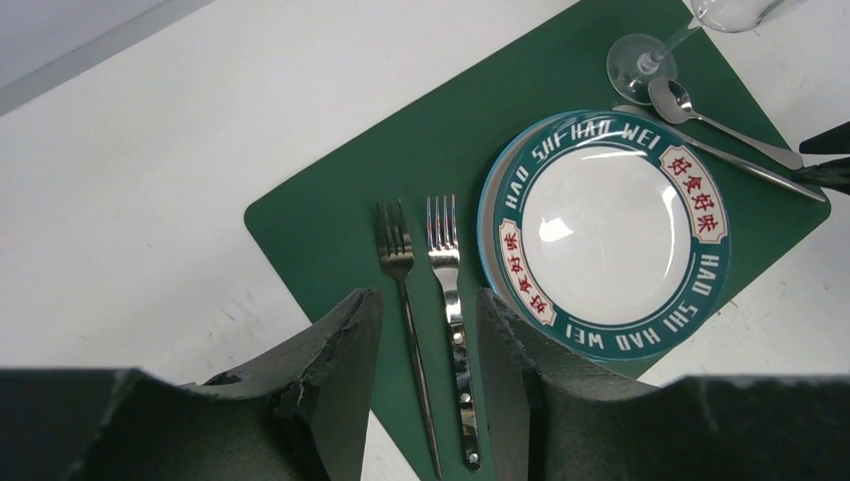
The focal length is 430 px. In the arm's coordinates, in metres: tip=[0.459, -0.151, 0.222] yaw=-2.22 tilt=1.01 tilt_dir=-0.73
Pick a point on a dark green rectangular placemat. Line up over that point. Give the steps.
Dark green rectangular placemat: at (423, 155)
Spot straight below the gripper: (391, 323)
Offset right in the picture ≈ 0.024 m
Offset up in the picture ≈ 0.140 m
Picture right, in the arm's axes = (cos(yaw), sin(yaw)) = (cos(-2.22), sin(-2.22)) = (-0.605, -0.797)
Picture up, in the arm's axes = (-sin(yaw), cos(yaw)) = (0.797, -0.605)
Move = offset right · picture right + offset up · picture up = 0.024 · (-0.605, -0.797) + 0.140 · (0.797, -0.605) = (0.097, -0.104) m
New position = tip + move = (0.459, -0.151) + (0.097, -0.104) = (0.556, -0.255) m
Distance to move = √(0.097² + (-0.104)²) = 0.142 m
Lined up before the move (within 0.02 m)? 0.142 ≥ 0.02, so no
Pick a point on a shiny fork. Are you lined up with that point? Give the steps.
Shiny fork: at (444, 248)
Spot straight below the gripper: (391, 323)
Offset right in the picture ≈ 0.041 m
Offset up in the picture ≈ 0.061 m
Picture right, in the arm's axes = (cos(yaw), sin(yaw)) = (cos(-2.22), sin(-2.22)) = (-0.605, -0.797)
Picture up, in the arm's axes = (-sin(yaw), cos(yaw)) = (0.797, -0.605)
Move = offset right · picture right + offset up · picture up = 0.041 · (-0.605, -0.797) + 0.061 · (0.797, -0.605) = (0.024, -0.070) m
New position = tip + move = (0.459, -0.151) + (0.024, -0.070) = (0.483, -0.221) m
Distance to move = √(0.024² + (-0.070)²) = 0.074 m
Lined up (within 0.02 m)? 0.074 ≥ 0.02, so no
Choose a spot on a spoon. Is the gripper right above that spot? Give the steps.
Spoon: at (668, 94)
Spot straight below the gripper: (391, 323)
Offset right in the picture ≈ 0.248 m
Offset up in the picture ≈ 0.209 m
Picture right, in the arm's axes = (cos(yaw), sin(yaw)) = (cos(-2.22), sin(-2.22)) = (-0.605, -0.797)
Picture up, in the arm's axes = (-sin(yaw), cos(yaw)) = (0.797, -0.605)
Move = offset right · picture right + offset up · picture up = 0.248 · (-0.605, -0.797) + 0.209 · (0.797, -0.605) = (0.017, -0.324) m
New position = tip + move = (0.459, -0.151) + (0.017, -0.324) = (0.476, -0.475) m
Distance to move = √(0.017² + (-0.324)²) = 0.324 m
Lined up (within 0.02 m)? 0.324 ≥ 0.02, so no
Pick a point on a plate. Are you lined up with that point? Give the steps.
Plate: at (603, 224)
Spot straight below the gripper: (391, 323)
Offset right in the picture ≈ 0.176 m
Offset up in the picture ≈ 0.083 m
Picture right, in the arm's axes = (cos(yaw), sin(yaw)) = (cos(-2.22), sin(-2.22)) = (-0.605, -0.797)
Picture up, in the arm's axes = (-sin(yaw), cos(yaw)) = (0.797, -0.605)
Move = offset right · picture right + offset up · picture up = 0.176 · (-0.605, -0.797) + 0.083 · (0.797, -0.605) = (-0.040, -0.190) m
New position = tip + move = (0.459, -0.151) + (-0.040, -0.190) = (0.419, -0.341) m
Distance to move = √((-0.040)² + (-0.190)²) = 0.194 m
Lined up (within 0.02 m)? 0.194 ≥ 0.02, so no
